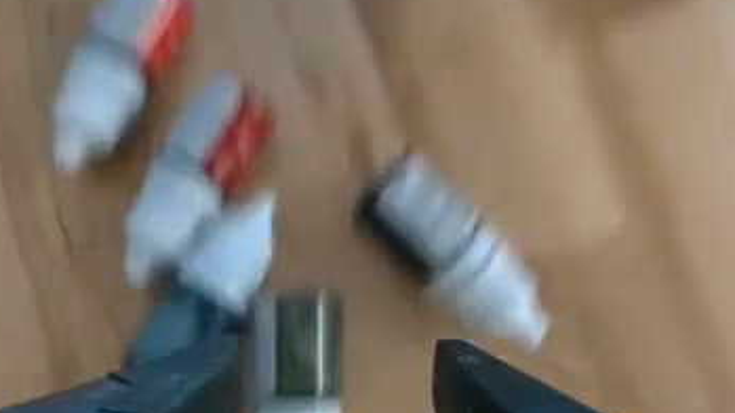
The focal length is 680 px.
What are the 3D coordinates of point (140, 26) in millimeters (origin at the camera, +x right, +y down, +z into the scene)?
(-51, -41, 152)

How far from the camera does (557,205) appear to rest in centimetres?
17.1

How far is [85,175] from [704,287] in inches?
5.87

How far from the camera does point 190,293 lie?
13.9 centimetres

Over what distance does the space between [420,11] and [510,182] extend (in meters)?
0.05

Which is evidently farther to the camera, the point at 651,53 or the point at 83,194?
the point at 651,53

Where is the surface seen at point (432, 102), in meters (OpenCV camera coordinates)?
(0.016, -0.026, 0.174)

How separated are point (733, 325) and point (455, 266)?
7.1 cm

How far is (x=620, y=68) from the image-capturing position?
0.18 meters

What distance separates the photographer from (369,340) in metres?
0.16

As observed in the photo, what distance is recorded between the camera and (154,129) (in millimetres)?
165

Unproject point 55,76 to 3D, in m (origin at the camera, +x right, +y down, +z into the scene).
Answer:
(-0.078, -0.033, 0.165)

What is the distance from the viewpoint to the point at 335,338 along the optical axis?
0.15 m

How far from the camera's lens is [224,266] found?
0.14 m

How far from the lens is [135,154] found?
0.532 feet

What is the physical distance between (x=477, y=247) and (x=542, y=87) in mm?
53

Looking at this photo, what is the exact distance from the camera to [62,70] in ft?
0.55

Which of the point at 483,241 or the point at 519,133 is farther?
the point at 519,133

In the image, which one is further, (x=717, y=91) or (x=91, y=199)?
(x=717, y=91)

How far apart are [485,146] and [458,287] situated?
41 millimetres

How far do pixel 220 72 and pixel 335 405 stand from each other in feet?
0.28
